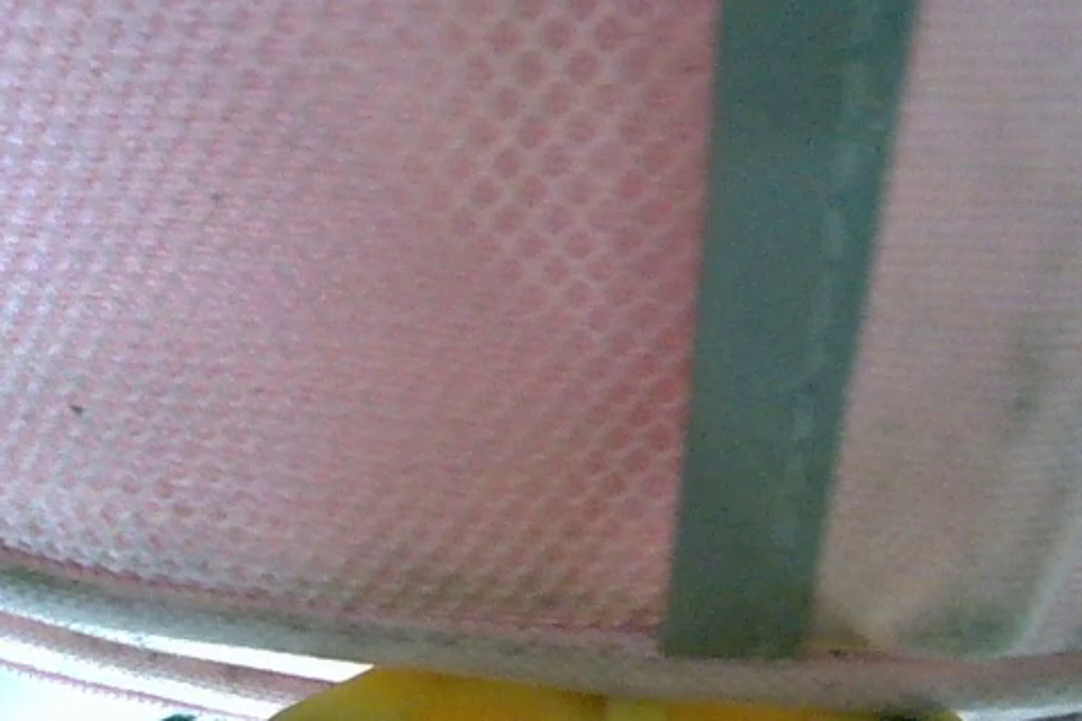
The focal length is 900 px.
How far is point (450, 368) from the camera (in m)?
0.063
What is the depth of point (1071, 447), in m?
0.063
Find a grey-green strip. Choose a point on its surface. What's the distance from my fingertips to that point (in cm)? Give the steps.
Where the fingertips would meet: at (599, 630), depth ≈ 9.3 cm
Grey-green strip: at (785, 200), depth ≈ 5.7 cm
Ahead = object depth - fingertip depth = 5.7 - 9.3 = -3.6 cm
Right of the fingertips ≈ 1.1 cm
Down from the fingertips ≈ -4.1 cm
Distance = √(ahead² + right² + down²) = √((-3.6)² + 1.1² + (-4.1)²) = 5.6 cm
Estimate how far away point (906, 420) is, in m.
0.062
